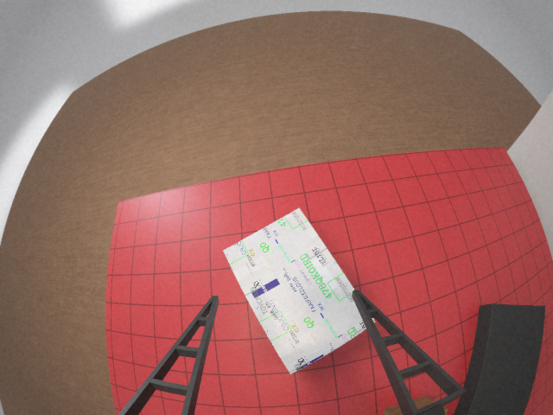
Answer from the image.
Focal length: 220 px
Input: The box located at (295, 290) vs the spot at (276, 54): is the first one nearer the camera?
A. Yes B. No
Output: A.
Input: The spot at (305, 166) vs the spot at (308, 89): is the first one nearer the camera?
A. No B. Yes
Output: B.
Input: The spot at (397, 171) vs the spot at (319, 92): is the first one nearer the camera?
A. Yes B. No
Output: A.
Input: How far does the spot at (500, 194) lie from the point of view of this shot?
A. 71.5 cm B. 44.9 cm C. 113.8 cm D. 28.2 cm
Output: D.
